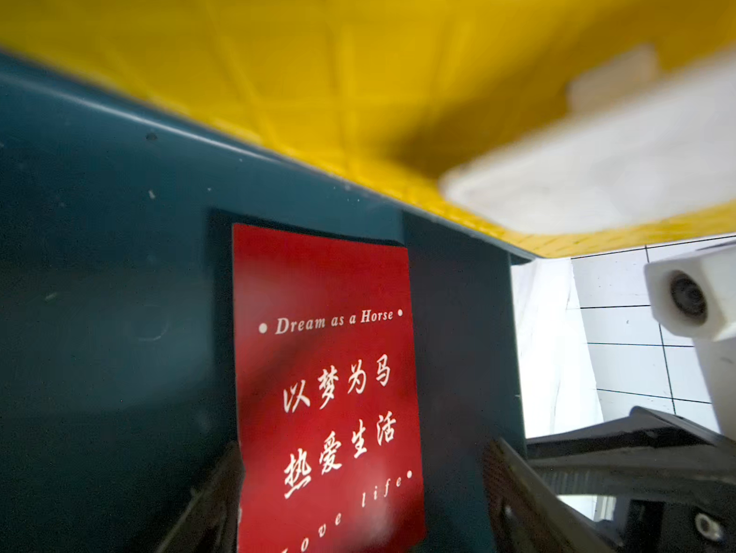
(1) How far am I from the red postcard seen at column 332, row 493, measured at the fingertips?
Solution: 0.034 m
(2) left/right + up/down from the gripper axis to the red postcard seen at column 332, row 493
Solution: 0.008 m to the left, 0.032 m down
